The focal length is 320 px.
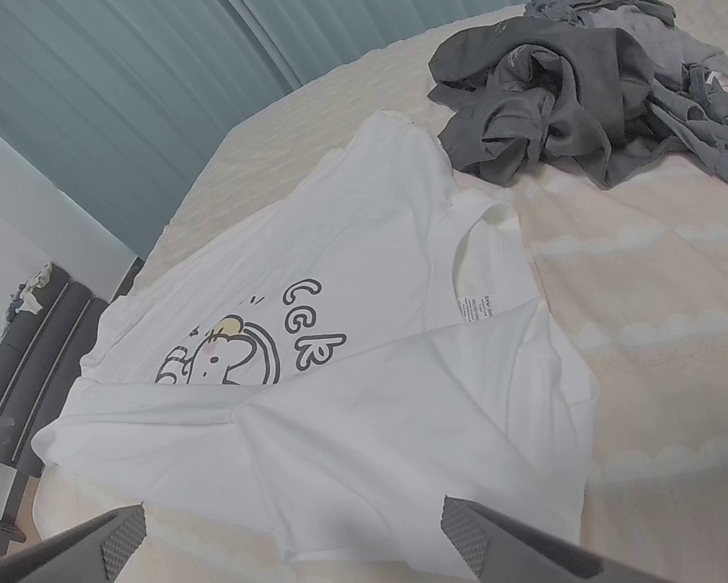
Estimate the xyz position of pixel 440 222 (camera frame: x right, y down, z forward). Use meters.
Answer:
(0.061, -0.055, 0.261)

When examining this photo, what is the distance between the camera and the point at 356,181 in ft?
1.32

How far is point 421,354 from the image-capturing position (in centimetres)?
19.5

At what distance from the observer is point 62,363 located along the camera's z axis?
124.4cm

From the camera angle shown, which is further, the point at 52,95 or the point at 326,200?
the point at 52,95

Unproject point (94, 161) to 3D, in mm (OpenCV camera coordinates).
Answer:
(-1523, -863, 1425)

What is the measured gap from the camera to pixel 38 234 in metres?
1.32

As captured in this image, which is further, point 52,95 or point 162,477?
point 52,95

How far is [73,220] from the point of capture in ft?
5.09

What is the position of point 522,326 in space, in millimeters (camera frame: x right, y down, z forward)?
(89, 17, 174)

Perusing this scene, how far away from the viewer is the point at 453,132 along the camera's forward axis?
1.213 feet

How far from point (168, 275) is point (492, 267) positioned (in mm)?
516

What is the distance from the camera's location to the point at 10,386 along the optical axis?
3.031 feet

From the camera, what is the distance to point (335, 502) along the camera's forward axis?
0.16 metres

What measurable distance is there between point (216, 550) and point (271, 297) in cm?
23.5

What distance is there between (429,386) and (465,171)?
0.24 meters

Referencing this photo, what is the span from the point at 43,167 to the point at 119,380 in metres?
2.11

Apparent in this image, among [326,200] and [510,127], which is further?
[326,200]

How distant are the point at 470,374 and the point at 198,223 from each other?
25.04 inches

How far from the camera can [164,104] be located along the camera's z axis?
1.31m

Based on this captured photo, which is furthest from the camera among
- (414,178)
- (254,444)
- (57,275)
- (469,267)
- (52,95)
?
(57,275)

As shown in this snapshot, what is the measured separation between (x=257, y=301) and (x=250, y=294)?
0.077 ft

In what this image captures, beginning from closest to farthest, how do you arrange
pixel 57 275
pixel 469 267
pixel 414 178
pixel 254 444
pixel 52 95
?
pixel 254 444 < pixel 469 267 < pixel 414 178 < pixel 52 95 < pixel 57 275
